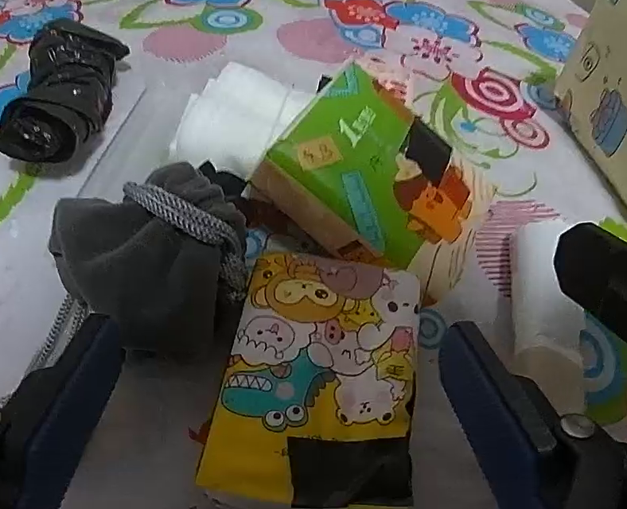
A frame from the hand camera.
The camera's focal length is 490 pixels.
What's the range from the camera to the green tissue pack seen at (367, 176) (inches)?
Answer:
5.8
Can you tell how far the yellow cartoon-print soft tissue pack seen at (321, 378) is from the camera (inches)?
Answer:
4.8
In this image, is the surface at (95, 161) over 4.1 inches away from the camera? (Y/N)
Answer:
Y
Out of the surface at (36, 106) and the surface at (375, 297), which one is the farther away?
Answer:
surface at (36, 106)
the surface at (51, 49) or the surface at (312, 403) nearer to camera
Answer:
surface at (312, 403)
